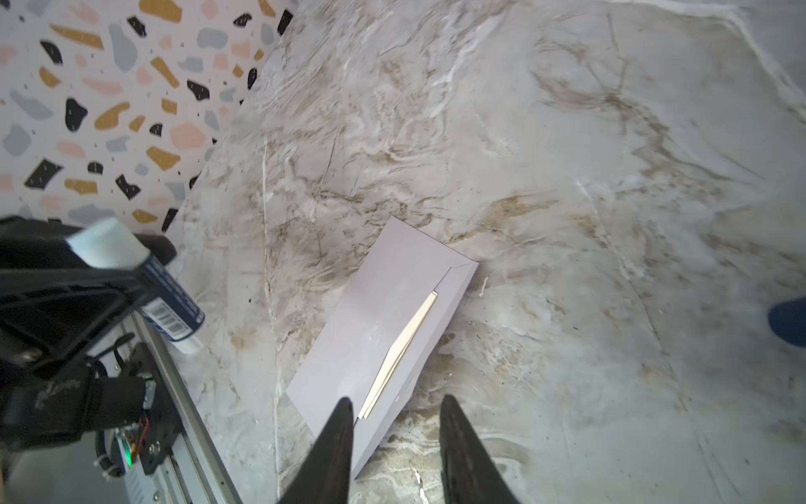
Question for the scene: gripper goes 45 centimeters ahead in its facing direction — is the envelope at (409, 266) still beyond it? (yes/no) No.
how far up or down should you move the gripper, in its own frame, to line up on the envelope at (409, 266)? 5.9 centimeters down.
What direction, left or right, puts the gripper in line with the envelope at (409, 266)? Right.
